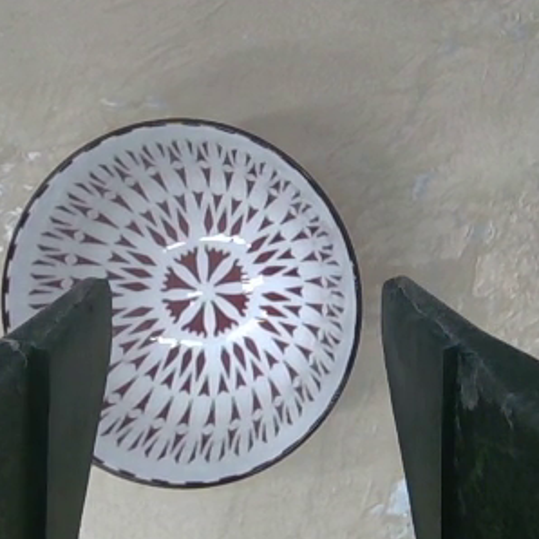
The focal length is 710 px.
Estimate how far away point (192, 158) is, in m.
0.240
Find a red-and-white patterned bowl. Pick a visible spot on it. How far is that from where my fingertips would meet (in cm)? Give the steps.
Where the fingertips would meet: at (245, 293), depth: about 15.0 cm
Red-and-white patterned bowl: at (221, 245), depth: about 26.4 cm
Ahead = object depth - fingertip depth = 26.4 - 15.0 = 11.4 cm
Right of the fingertips: about -1.0 cm
Down from the fingertips: about -0.6 cm
Total distance = sqrt(ahead^2 + right^2 + down^2) = sqrt(11.4^2 + (-1.0)^2 + (-0.6)^2) = 11.5 cm
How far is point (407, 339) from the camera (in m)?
0.124
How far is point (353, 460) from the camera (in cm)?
27.0
